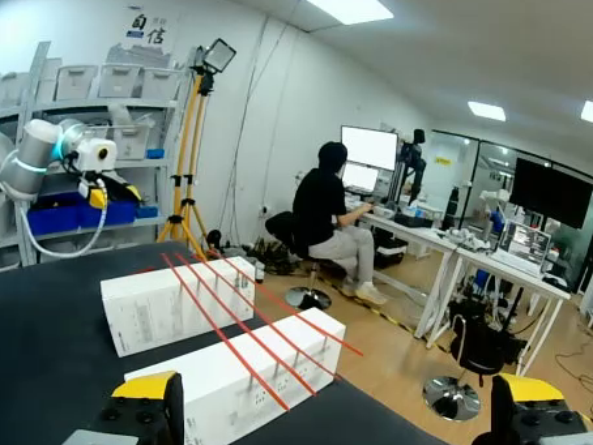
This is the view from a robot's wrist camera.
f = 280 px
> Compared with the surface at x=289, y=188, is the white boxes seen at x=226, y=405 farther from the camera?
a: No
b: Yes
a: No
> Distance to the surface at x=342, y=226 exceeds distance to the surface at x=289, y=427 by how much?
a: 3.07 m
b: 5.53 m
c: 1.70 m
c: 1.70 m
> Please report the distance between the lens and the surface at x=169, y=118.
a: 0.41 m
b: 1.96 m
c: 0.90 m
b: 1.96 m
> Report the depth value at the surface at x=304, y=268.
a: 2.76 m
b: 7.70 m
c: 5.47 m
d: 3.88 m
a: 2.76 m
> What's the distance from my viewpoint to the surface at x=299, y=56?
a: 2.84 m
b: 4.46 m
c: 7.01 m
a: 2.84 m
